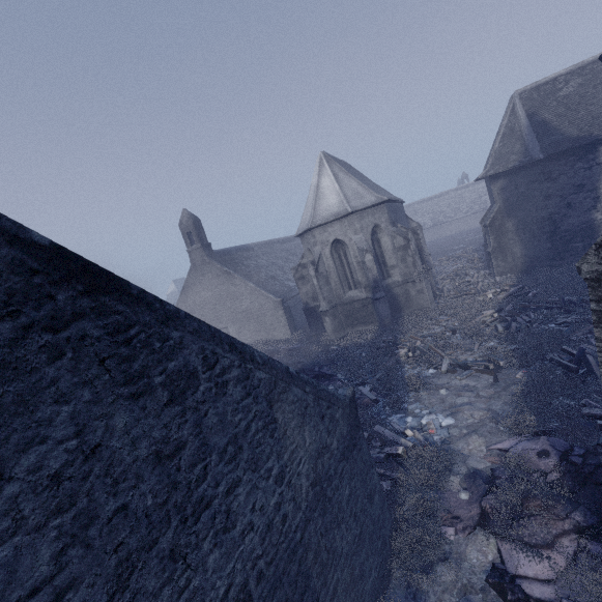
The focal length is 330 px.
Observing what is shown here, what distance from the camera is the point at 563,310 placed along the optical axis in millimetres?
14857

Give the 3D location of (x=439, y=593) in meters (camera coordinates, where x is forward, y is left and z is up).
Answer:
(5.68, -2.36, -4.98)

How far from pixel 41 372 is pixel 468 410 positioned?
1100 cm

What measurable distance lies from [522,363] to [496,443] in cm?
446

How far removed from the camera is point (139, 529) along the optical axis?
2625 mm

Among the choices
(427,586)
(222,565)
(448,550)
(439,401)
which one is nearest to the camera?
(222,565)

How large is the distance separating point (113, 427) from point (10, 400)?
0.74m

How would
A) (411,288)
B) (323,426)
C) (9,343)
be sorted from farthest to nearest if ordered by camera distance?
(411,288), (323,426), (9,343)

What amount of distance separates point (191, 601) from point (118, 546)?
3.16 ft

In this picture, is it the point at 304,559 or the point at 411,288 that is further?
the point at 411,288

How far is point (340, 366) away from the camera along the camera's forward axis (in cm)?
1612

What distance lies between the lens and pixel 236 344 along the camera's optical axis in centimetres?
418

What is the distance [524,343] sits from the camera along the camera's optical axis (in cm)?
1303

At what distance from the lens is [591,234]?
20342 millimetres

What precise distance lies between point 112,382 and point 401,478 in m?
7.58

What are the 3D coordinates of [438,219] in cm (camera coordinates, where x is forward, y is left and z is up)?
(7051, -2876, 1710)

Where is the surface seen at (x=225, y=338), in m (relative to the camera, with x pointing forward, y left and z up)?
(4.03, 0.93, -0.46)

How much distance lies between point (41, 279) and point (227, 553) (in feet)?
10.1

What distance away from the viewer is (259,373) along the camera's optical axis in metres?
4.33

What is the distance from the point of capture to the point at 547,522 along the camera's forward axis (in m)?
5.93

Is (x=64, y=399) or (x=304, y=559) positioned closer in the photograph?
(x=64, y=399)

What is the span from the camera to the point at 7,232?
2.33 meters
